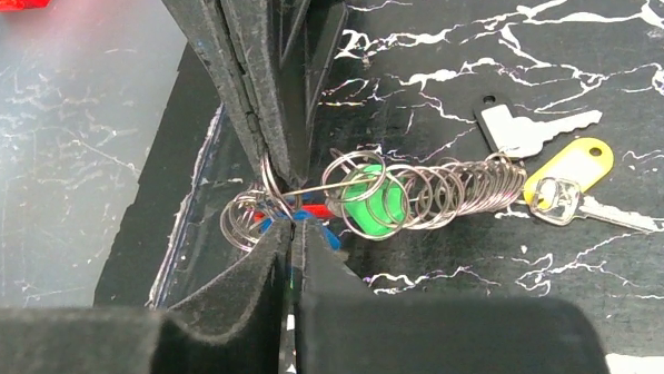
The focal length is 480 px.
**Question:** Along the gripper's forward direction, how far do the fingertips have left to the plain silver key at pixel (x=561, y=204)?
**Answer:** 0.051 m

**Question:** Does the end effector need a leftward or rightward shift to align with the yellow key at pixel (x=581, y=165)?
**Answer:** right

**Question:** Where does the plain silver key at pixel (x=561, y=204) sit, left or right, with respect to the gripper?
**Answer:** right

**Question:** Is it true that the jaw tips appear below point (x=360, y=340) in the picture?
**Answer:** no

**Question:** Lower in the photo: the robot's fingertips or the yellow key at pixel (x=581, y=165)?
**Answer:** the robot's fingertips

